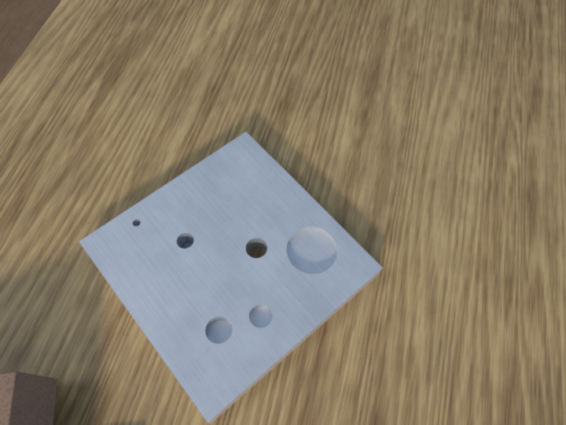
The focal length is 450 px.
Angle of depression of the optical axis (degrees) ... 63
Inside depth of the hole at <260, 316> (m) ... 0.01
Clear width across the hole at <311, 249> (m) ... 0.05
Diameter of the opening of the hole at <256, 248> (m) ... 0.02
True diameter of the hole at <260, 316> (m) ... 0.02
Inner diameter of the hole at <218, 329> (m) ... 0.02
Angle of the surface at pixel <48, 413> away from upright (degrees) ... 10
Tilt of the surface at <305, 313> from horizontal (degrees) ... 0
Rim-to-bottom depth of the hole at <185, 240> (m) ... 0.02
